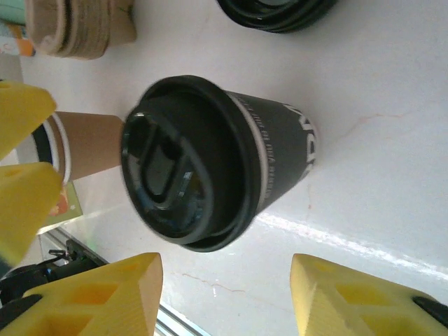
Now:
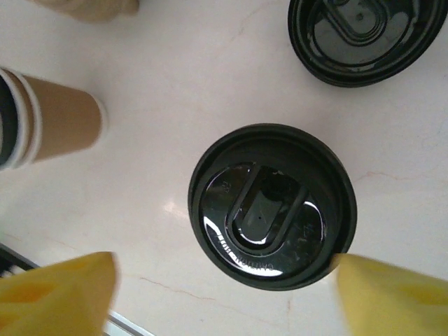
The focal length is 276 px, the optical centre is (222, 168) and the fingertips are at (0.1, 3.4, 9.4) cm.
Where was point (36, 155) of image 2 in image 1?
[69, 175]
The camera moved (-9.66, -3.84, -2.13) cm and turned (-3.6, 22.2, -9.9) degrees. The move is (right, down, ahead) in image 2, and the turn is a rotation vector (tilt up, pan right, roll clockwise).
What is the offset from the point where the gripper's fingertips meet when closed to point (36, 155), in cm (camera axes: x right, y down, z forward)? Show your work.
In image 1: (69, 175)
Lens distortion: small
With the camera's turn undone = (69, 175) rotated by (3.6, -22.2, 9.9) degrees = (-118, 108)
Shift in x = -118 − 36 = -154 px
Pixels from centre = -118 − 222 = -340 px
Depth = (focal length × move right − pixels from centre × move ahead) / shift = (276 × (-9.66) − (-340) × (-2.13)) / (-154) = (-2666.16 − 724.2) / (-154) = -3390.36 / (-154) = 22.0 cm
Right of the camera ≈ -15.1 cm
Down from the camera ≈ -1.1 cm
From the fingertips = (right, down, depth) − fingertips = (-15.1, -1.1, 22.0) − (0.1, 3.4, 9.4) = (-15.2, -4.5, 12.6) cm
Would the fingertips close on that exact spot? no
